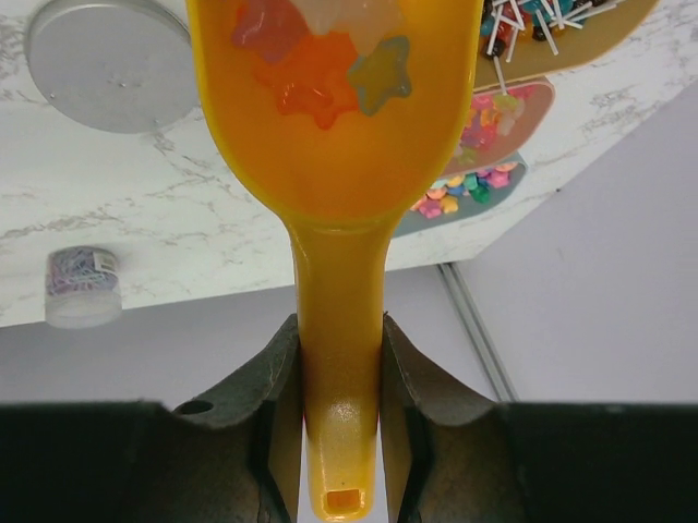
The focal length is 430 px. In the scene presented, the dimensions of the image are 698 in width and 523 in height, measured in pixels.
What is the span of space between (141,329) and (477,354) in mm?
553

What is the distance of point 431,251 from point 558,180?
208 millimetres

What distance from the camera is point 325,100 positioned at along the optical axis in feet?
0.28

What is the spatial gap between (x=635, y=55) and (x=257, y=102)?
447mm

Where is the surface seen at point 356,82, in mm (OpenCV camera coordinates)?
(2, -36, 84)

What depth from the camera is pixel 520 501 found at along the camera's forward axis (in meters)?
0.03

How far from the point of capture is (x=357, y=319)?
0.11 metres

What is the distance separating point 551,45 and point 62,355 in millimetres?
607

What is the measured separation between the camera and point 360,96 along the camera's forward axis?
0.280 feet

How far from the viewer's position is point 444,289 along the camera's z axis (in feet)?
2.67

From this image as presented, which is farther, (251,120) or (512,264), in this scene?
(512,264)

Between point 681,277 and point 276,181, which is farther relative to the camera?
point 681,277

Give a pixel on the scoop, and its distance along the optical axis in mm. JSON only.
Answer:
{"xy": [327, 142], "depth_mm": 87}

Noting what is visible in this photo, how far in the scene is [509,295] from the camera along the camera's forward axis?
0.72m

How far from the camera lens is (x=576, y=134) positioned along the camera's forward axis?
0.49 metres

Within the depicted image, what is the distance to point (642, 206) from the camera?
1.737 feet

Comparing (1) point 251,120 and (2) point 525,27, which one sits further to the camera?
(2) point 525,27

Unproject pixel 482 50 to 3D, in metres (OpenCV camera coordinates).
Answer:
(0.094, -0.147, 0.293)
